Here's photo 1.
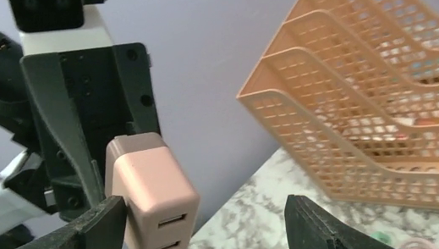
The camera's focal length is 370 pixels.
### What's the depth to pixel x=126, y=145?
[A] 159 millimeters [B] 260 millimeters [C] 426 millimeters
A

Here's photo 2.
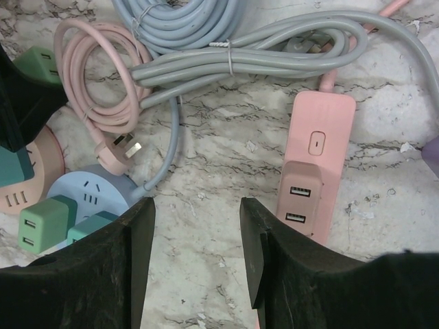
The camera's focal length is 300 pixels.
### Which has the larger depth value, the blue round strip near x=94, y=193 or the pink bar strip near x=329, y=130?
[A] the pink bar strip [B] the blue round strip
B

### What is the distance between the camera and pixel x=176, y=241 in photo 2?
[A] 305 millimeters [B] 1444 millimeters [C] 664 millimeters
A

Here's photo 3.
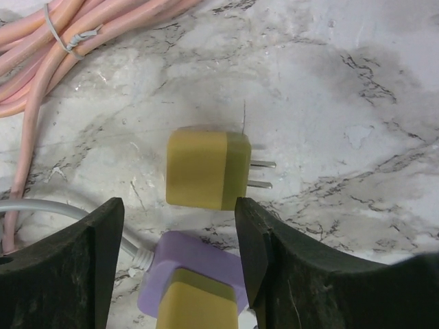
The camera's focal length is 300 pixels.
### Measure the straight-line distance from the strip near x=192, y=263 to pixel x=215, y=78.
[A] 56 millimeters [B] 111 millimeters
B

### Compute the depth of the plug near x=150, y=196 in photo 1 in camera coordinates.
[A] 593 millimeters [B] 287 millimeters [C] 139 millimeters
C

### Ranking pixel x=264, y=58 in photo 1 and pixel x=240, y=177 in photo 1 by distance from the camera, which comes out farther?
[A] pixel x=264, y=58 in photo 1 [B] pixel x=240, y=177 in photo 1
B

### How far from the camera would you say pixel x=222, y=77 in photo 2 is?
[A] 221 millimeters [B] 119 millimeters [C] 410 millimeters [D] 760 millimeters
A

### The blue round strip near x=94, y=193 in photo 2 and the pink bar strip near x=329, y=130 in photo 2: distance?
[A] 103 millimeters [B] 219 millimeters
B

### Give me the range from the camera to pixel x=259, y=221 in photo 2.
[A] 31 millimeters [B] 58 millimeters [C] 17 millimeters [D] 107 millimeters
D

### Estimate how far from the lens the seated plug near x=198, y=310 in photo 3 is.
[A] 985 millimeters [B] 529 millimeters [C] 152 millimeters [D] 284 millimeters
C

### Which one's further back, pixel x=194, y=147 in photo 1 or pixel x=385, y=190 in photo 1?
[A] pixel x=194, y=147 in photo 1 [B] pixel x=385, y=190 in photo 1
A

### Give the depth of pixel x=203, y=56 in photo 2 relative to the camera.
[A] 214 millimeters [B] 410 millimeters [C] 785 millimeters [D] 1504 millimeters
A

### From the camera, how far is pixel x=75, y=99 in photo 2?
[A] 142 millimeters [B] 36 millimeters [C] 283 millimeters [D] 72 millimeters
C

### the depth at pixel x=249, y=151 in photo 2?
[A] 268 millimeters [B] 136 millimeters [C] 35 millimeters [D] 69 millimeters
A

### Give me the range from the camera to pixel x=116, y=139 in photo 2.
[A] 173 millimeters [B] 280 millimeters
B

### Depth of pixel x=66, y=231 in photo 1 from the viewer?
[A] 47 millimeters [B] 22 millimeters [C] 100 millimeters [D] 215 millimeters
C

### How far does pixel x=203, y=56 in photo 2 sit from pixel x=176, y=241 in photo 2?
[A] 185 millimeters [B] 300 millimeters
A

